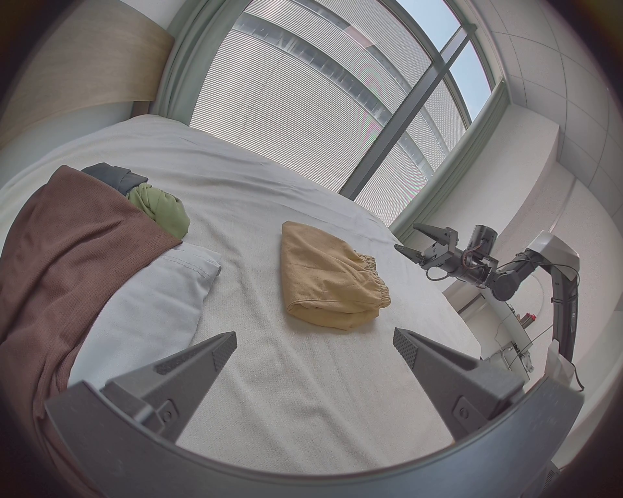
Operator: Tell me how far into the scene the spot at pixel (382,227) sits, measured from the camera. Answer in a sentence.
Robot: In this image, the depth of the spot at pixel (382,227) is roughly 1320 millimeters.
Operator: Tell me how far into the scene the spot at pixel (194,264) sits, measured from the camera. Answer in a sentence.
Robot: In this image, the depth of the spot at pixel (194,264) is roughly 189 millimeters.
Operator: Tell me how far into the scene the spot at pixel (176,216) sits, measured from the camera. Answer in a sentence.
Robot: In this image, the depth of the spot at pixel (176,216) is roughly 219 millimeters.
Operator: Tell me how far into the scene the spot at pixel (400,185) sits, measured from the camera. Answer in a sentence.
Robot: In this image, the depth of the spot at pixel (400,185) is roughly 1524 millimeters.
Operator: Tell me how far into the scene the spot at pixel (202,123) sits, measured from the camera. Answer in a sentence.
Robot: In this image, the depth of the spot at pixel (202,123) is roughly 799 millimeters.
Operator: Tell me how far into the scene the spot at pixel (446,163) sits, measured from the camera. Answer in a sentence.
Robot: In this image, the depth of the spot at pixel (446,163) is roughly 1351 millimeters.
